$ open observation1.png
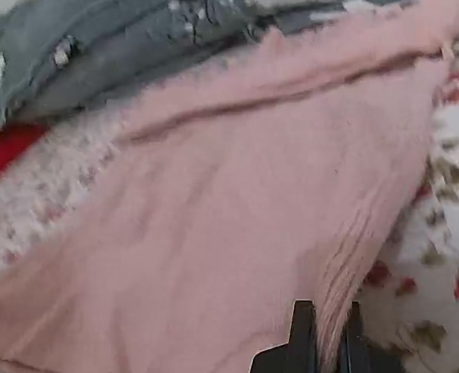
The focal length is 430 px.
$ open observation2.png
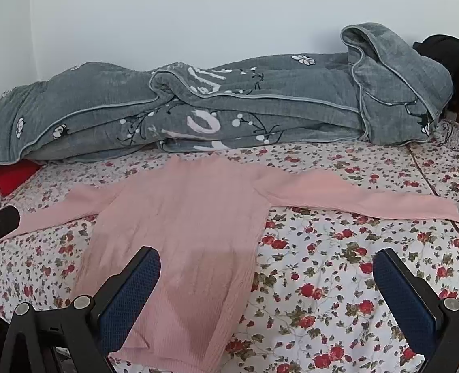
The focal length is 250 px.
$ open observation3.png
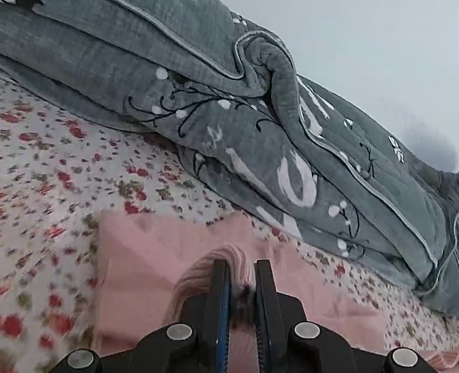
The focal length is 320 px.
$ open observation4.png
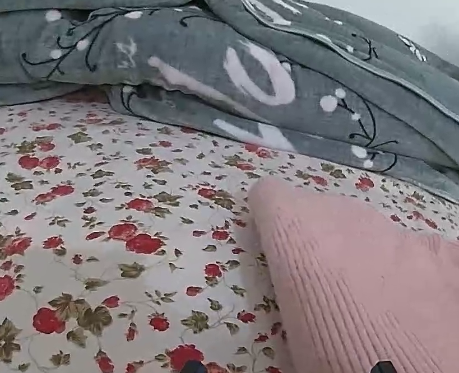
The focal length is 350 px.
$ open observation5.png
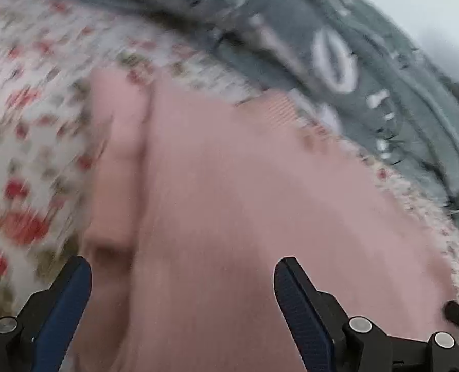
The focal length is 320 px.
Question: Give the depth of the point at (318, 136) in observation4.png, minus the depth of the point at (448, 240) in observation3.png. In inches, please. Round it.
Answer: -7 in.

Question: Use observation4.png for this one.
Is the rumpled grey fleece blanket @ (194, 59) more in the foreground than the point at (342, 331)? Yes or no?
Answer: No.

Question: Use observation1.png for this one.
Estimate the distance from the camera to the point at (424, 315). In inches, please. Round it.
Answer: 6 in.

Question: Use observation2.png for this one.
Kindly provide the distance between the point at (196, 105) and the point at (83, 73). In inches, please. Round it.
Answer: 19 in.

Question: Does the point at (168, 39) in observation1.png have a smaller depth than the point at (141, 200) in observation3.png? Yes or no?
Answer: No.

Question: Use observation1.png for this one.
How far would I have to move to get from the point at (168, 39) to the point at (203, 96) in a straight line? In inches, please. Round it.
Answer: 13 in.

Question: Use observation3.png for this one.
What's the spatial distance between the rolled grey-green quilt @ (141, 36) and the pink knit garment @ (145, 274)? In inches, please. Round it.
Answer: 12 in.

